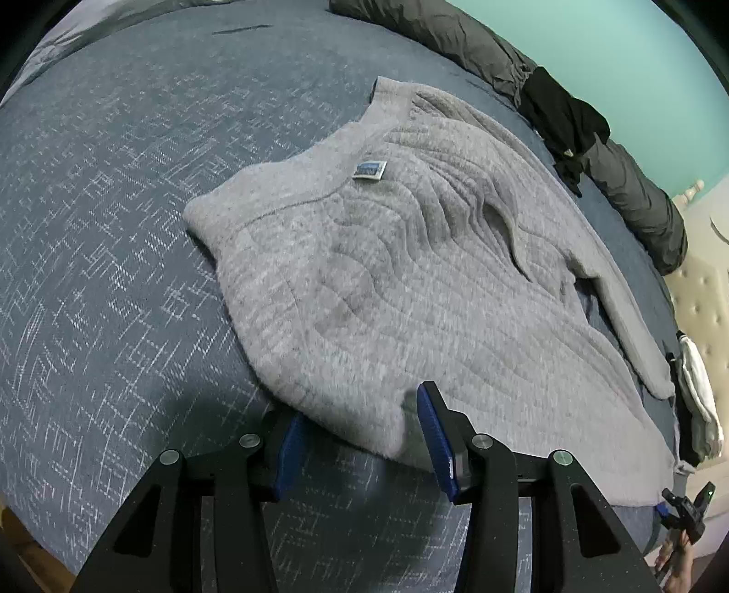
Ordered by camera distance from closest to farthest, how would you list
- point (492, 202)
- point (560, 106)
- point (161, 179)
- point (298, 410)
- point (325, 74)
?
point (298, 410)
point (161, 179)
point (492, 202)
point (325, 74)
point (560, 106)

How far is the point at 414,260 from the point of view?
0.171 meters

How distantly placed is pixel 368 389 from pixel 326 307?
41 millimetres

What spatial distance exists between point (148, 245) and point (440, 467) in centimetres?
15.4

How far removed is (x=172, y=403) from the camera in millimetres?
86

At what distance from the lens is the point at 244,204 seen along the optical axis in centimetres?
11.5

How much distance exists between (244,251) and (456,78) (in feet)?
2.276

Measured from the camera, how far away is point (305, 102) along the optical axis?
0.673 feet

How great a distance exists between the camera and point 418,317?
15.6 cm

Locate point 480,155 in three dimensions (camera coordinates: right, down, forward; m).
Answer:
(0.095, -0.117, 0.197)

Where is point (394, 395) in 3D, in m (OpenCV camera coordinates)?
(0.014, 0.046, 0.125)

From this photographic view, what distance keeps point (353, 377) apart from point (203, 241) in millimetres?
91

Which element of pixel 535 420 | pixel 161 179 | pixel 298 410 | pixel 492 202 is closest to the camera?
pixel 298 410

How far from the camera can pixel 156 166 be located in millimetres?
122

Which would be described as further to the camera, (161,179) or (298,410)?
(161,179)

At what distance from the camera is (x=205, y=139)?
14.5 cm

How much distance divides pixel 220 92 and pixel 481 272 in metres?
0.268

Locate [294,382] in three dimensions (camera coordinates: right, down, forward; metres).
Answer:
(-0.026, 0.031, 0.097)

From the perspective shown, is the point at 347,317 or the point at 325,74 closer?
the point at 347,317

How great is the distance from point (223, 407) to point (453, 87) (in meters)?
0.627

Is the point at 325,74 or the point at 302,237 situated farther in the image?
the point at 325,74

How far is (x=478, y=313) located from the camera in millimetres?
178

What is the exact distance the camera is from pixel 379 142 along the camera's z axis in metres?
0.181
